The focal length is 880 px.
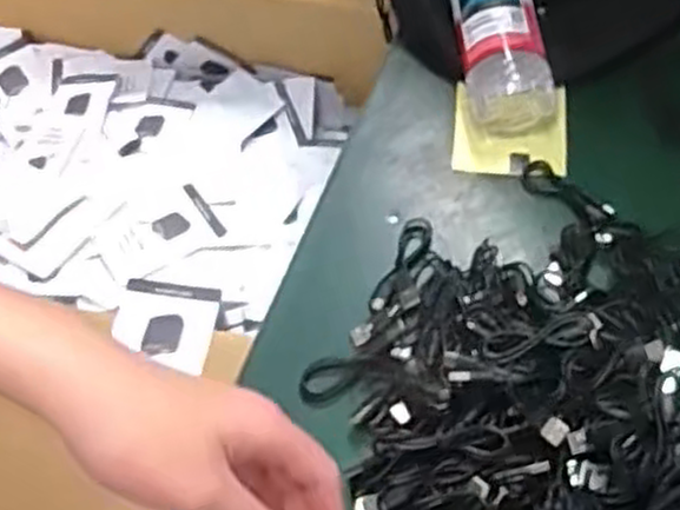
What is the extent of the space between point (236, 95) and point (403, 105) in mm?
273

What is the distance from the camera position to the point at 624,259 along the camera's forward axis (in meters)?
0.574

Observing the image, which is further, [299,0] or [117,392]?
[299,0]

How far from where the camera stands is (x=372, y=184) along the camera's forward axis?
661 millimetres

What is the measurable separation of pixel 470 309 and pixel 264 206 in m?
0.330

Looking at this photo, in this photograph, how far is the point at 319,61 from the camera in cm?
89.1

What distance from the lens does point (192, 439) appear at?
0.341m

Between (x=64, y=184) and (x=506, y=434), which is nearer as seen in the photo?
(x=506, y=434)

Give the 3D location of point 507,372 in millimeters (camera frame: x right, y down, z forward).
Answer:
(97, 68, 510)

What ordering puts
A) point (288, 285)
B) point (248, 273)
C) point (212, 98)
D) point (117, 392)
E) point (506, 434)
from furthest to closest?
1. point (212, 98)
2. point (248, 273)
3. point (288, 285)
4. point (506, 434)
5. point (117, 392)

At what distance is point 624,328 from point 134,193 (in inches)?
19.15

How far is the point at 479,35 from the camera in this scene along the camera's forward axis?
25.02 inches

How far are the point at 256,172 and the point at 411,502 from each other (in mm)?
430

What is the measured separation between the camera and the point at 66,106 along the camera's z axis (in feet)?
2.962

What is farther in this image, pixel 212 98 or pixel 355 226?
pixel 212 98

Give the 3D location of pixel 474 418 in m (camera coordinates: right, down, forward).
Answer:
(0.077, 0.093, 0.509)

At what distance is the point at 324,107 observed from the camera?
92.9 cm

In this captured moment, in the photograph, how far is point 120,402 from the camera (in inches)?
13.28

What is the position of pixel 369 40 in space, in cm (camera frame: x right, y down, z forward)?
(2.9, -21.4, 86.7)

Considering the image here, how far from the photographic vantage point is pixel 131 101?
90.6 centimetres

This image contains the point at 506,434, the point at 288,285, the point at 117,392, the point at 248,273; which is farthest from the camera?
the point at 248,273

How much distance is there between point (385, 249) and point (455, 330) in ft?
0.312

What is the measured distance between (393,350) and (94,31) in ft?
1.808
